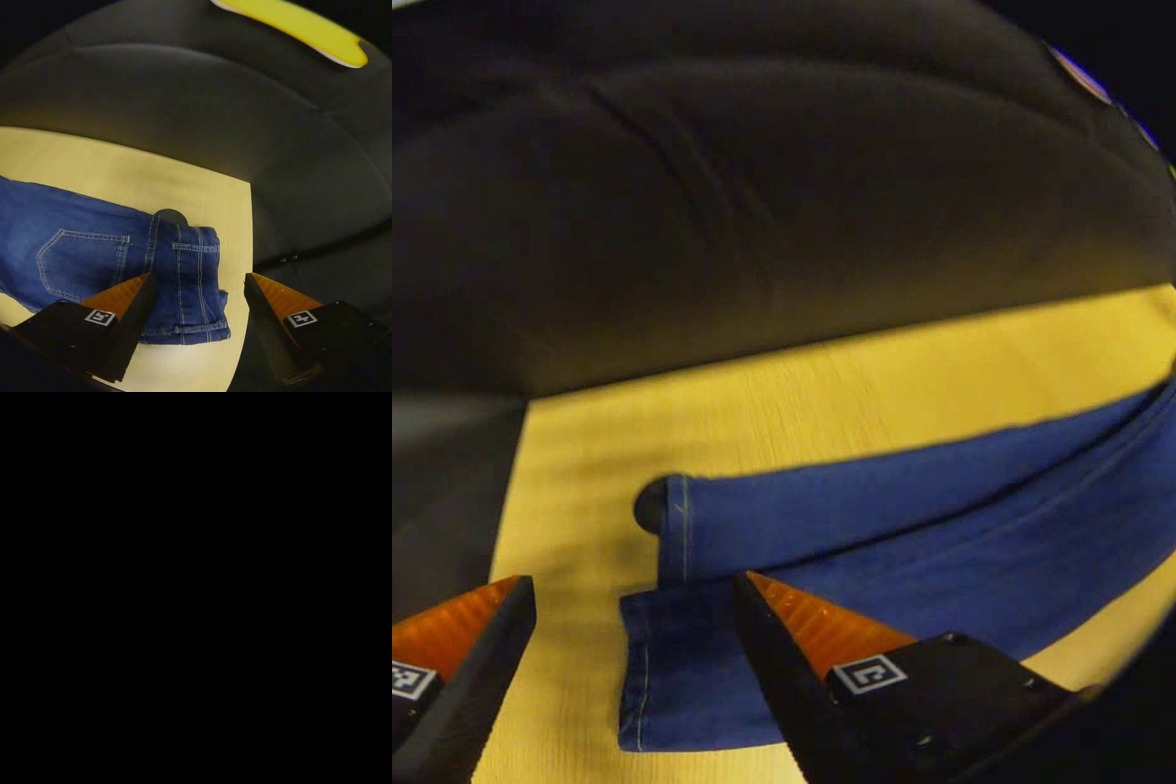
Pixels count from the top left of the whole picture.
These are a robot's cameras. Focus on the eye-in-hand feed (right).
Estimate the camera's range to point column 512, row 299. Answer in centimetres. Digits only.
18.9
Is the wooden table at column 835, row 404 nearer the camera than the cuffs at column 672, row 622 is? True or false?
false
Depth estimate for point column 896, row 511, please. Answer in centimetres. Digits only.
26.6
